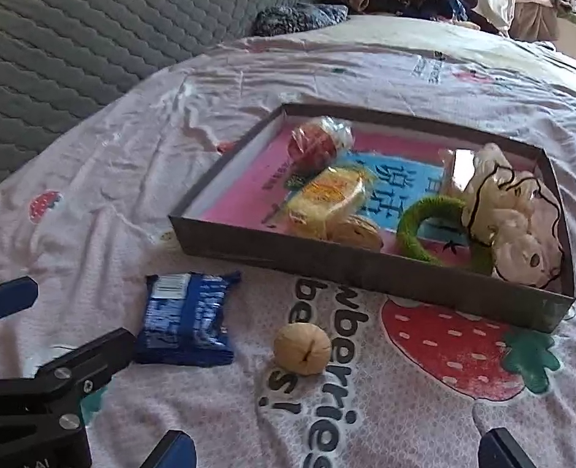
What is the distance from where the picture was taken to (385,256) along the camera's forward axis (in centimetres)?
23.3

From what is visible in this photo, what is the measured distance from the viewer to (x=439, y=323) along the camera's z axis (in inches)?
8.75

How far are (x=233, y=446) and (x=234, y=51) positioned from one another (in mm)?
837

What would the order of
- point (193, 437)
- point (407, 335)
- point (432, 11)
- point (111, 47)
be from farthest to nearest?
point (432, 11) > point (111, 47) > point (407, 335) > point (193, 437)

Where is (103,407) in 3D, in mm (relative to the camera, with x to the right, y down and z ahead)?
(-120, 99, 197)

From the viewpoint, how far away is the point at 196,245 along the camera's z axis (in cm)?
30.1

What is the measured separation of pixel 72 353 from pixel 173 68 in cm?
75.3

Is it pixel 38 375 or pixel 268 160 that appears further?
pixel 268 160

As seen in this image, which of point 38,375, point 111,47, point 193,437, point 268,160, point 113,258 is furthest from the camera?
point 111,47

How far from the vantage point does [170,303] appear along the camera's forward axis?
0.775 ft

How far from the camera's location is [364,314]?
23.7 cm

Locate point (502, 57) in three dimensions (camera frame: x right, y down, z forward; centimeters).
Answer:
(56.5, -54.7, 86.5)

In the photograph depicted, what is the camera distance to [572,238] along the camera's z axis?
0.27 meters

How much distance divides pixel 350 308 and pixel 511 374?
11.3cm

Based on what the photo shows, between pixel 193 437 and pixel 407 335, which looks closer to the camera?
pixel 193 437

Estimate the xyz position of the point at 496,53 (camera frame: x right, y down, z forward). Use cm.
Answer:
(56.5, -57.2, 89.5)

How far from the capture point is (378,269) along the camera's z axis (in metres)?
0.24

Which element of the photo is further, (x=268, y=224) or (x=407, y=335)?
(x=268, y=224)

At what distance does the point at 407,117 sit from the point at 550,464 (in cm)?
36.6

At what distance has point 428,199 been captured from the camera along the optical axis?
274 millimetres

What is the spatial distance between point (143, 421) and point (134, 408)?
0.45 inches

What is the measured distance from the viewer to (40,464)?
0.08m
